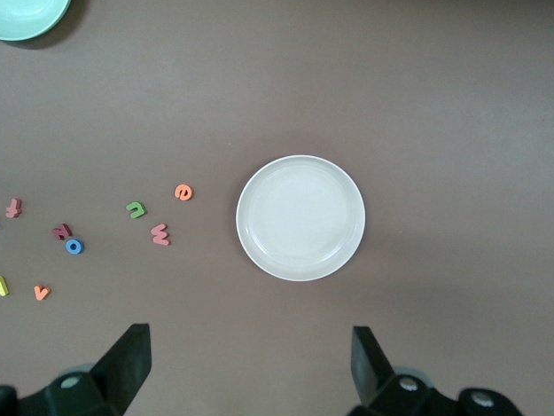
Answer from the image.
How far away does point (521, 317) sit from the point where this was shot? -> ~22.5 in
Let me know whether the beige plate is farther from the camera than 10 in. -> yes
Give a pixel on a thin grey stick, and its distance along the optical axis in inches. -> I can't see the thin grey stick here.
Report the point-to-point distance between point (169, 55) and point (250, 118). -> ~6.0 in
